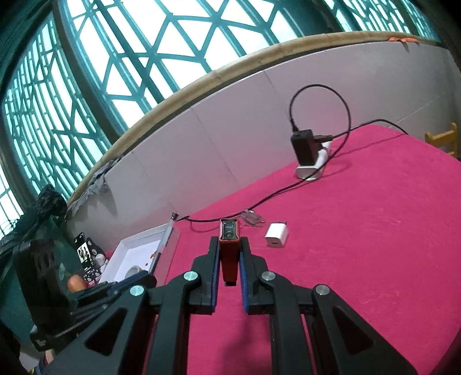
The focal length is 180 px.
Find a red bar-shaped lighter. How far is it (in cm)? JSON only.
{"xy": [229, 236], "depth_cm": 10.0}
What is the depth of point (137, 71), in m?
0.441
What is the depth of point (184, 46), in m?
0.474
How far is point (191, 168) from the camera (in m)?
0.445
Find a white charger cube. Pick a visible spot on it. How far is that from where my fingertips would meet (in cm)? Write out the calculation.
Where the fingertips would meet: at (230, 244), depth ≈ 12.9 cm
White charger cube: at (276, 236), depth ≈ 25.2 cm
Ahead = object depth − fingertip depth = 25.2 − 12.9 = 12.3 cm
Right of the fingertips ≈ 6.9 cm
Down from the fingertips ≈ 2.5 cm
Distance = √(ahead² + right² + down²) = √(12.3² + 6.9² + 2.5²) = 14.3 cm
